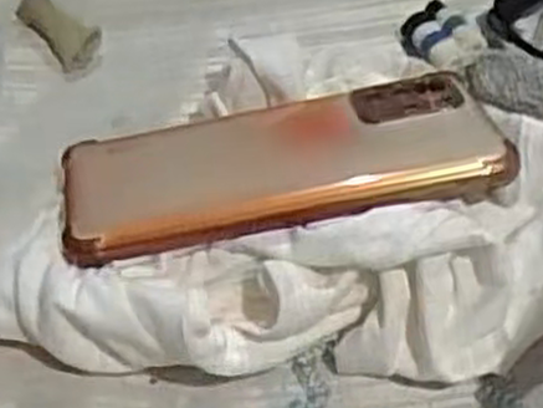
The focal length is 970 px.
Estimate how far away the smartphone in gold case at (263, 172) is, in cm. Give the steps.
Endpoints: (62, 213), (503, 133)
Physical size ~ 17.0 cm
Apparent size = sqrt((503 - 62)**2 + (213 - 133)**2) = 448 px
Distance = focal length * physical size / apparent size = 970 * 17.0 / 448 = 36.8 cm
